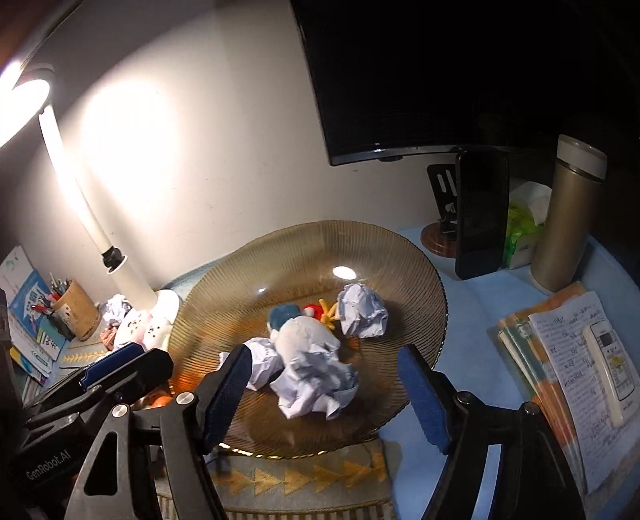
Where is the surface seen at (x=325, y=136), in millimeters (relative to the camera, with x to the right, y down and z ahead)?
(2, -135, 197)

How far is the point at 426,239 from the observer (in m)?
0.357

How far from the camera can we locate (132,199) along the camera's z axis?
29.4cm

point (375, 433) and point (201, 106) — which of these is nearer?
point (375, 433)

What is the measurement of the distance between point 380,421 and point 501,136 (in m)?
0.296

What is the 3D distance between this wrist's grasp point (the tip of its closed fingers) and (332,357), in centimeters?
6.3

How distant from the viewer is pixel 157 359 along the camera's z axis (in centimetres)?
10.4

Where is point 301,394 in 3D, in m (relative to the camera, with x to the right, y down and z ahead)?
(-0.017, 0.087, 0.180)

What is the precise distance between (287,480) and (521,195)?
44.0 cm

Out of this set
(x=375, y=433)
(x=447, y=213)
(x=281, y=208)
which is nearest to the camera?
(x=375, y=433)

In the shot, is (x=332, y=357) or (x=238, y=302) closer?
(x=332, y=357)

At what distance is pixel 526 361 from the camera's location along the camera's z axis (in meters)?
0.166

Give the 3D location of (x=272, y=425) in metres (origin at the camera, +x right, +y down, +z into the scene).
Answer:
(-0.045, 0.125, 0.189)

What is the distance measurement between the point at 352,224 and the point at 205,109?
253 mm

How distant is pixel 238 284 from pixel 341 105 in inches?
9.54

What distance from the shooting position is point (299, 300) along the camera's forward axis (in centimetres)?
31.6

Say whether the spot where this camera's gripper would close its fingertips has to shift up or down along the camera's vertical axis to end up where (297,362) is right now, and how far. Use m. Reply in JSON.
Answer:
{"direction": "down", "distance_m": 0.022}

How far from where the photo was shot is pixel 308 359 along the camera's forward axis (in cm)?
17.8

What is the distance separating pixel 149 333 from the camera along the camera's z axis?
268 millimetres

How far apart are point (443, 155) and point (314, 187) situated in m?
0.206

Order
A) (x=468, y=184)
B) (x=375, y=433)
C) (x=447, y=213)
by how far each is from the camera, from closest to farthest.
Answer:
(x=375, y=433) → (x=468, y=184) → (x=447, y=213)

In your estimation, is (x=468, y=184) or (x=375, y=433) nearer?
(x=375, y=433)

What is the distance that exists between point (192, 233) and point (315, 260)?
8.21 inches

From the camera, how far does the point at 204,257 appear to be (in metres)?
0.385

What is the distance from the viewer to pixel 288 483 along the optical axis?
6.29 inches

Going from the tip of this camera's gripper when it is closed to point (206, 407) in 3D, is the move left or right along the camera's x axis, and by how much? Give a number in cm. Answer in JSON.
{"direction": "left", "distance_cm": 3.9}

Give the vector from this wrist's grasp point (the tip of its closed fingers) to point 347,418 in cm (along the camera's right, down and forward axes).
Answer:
(2.1, 8.2, 6.4)
